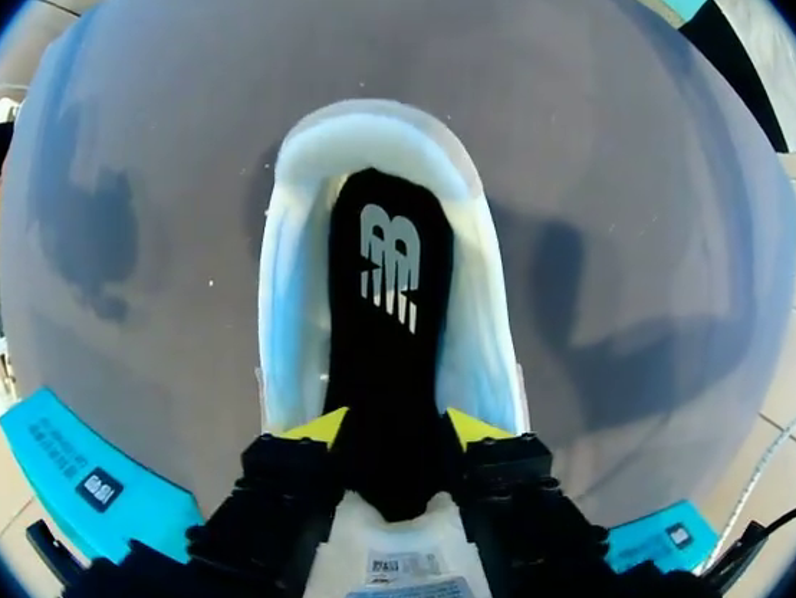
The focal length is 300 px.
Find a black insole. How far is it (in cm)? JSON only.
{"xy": [390, 247], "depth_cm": 13.6}
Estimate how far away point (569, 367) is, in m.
0.193
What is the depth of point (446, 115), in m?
0.162
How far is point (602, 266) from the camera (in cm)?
17.9
